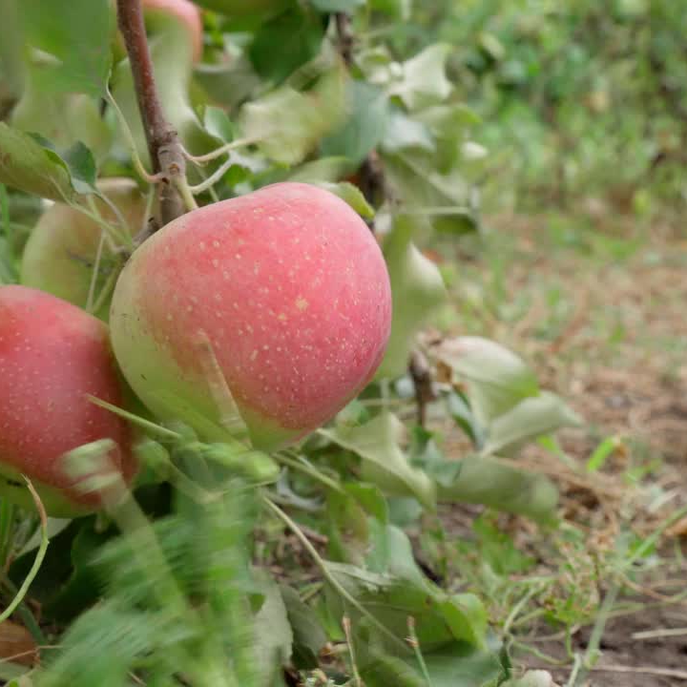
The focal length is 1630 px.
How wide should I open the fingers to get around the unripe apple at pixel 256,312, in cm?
That'd be about 7.8 cm.
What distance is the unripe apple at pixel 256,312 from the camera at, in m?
It's 0.440 m away.
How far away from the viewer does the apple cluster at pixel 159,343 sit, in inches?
I'd estimate 17.5 in.
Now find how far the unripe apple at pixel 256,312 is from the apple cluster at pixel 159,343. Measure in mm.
It comes to 28 mm.
